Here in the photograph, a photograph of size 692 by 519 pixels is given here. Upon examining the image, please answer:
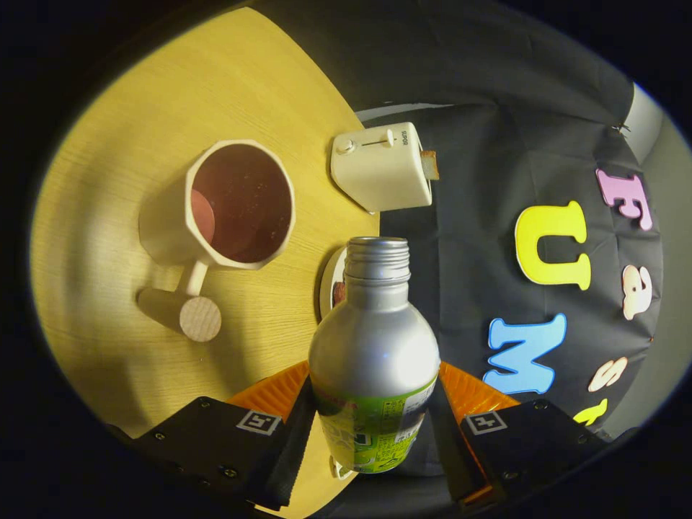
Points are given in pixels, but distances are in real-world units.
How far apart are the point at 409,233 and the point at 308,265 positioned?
1.339 ft

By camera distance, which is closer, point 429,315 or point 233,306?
point 233,306

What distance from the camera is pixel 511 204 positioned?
1.830ft

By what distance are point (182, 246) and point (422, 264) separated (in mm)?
613

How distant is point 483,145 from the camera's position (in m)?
0.598

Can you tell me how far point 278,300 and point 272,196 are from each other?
0.165 meters

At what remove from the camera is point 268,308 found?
9.89 inches

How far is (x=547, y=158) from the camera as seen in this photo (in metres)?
0.511

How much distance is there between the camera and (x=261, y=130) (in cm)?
24.1

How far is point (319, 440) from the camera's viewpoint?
0.298 metres

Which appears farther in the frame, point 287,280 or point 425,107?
point 425,107

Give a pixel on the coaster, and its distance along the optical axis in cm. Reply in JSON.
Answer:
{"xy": [332, 281], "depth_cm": 31.9}

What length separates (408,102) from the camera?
0.656 m

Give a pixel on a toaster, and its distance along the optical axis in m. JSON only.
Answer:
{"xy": [382, 167], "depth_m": 0.341}

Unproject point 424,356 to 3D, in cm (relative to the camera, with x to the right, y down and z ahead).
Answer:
(3.2, 4.7, 8.8)

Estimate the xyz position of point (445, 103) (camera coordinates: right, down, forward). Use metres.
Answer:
(0.337, -0.678, 0.633)

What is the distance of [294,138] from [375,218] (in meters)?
0.340

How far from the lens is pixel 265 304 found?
0.249m

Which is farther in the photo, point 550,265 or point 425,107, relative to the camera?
point 425,107

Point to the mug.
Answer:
(238, 205)

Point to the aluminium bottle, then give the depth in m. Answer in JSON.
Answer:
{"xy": [375, 339], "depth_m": 0.087}
